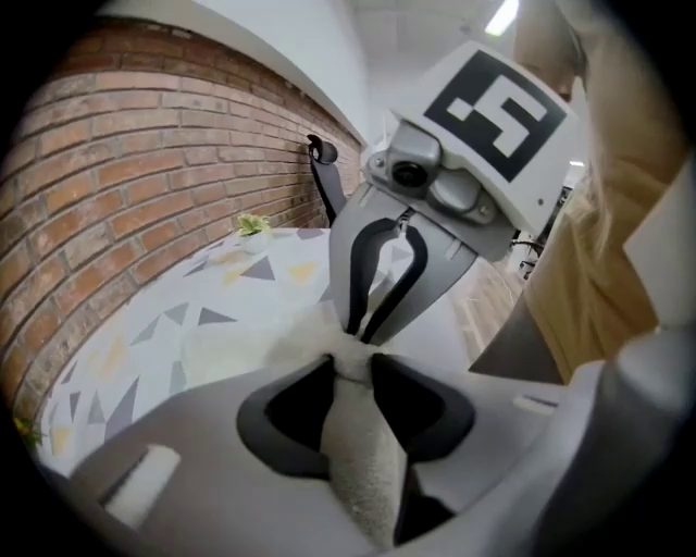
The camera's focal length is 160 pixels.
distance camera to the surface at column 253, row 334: 157 mm
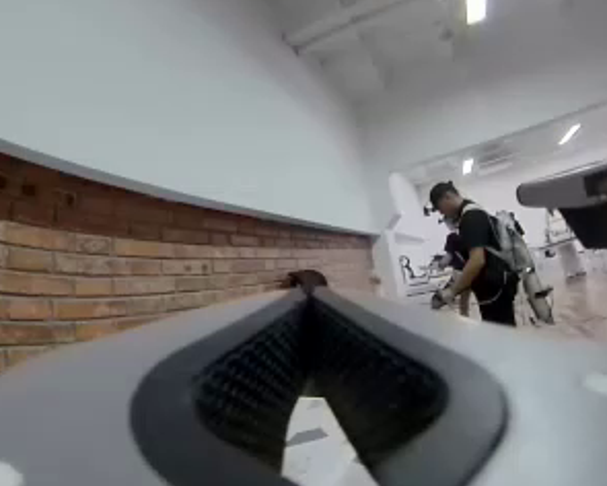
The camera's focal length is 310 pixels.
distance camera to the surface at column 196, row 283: 1126 mm
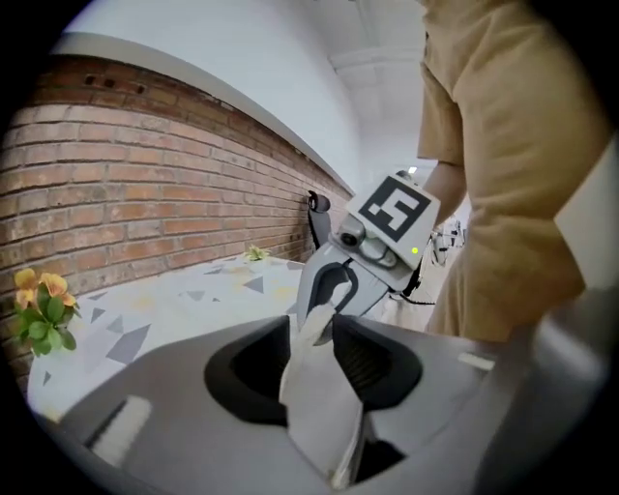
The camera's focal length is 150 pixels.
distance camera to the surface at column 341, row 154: 1490 mm
